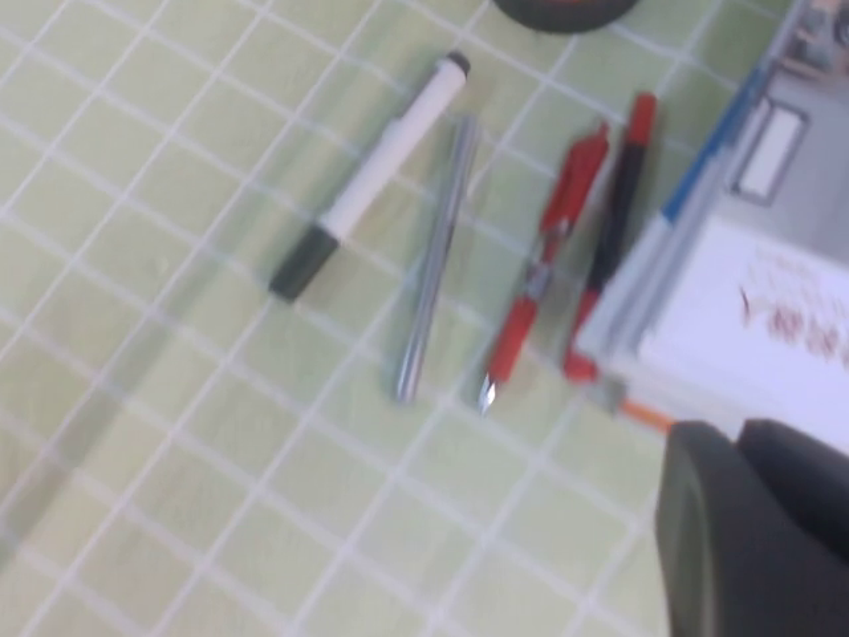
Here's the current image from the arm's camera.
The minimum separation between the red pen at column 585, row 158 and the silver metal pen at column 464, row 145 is 0.03 meters.
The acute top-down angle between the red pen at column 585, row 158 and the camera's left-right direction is 67°.
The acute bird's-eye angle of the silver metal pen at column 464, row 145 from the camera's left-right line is 77°.
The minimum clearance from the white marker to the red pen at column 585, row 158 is 0.06 meters.
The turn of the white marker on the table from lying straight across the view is 53°.
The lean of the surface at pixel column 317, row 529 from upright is 90°.
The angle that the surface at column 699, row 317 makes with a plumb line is 87°.
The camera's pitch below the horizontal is 74°.
